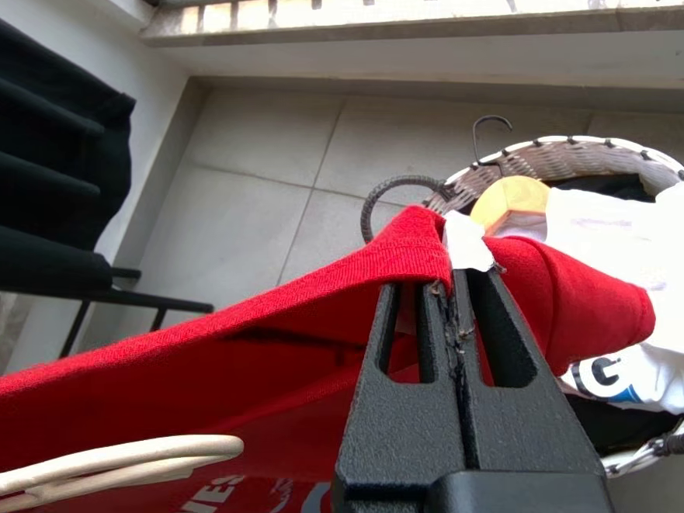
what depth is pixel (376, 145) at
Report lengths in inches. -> The camera is 46.3 in from pixel (376, 145).
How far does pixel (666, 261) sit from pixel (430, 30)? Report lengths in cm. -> Around 56.4 cm, point to point.
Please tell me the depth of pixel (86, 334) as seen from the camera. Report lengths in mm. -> Around 1646 mm.
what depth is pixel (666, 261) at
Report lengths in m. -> It's roughly 0.430 m from the lens.
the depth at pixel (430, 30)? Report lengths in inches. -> It's roughly 32.2 in from the lens.
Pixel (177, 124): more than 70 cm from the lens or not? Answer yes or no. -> Yes
